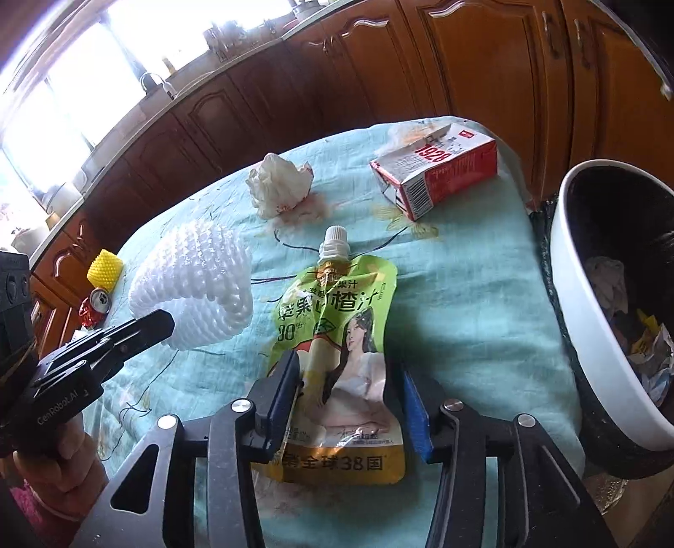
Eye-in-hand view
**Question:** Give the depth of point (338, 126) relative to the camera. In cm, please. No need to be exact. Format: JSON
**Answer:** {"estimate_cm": 114}

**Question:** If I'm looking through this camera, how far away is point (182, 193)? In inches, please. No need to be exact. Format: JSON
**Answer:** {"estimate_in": 43}

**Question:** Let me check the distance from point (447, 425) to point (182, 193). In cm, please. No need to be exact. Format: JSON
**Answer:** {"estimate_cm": 145}

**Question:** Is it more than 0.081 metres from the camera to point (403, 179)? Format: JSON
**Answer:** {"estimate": true}

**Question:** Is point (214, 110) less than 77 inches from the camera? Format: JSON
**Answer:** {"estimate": true}

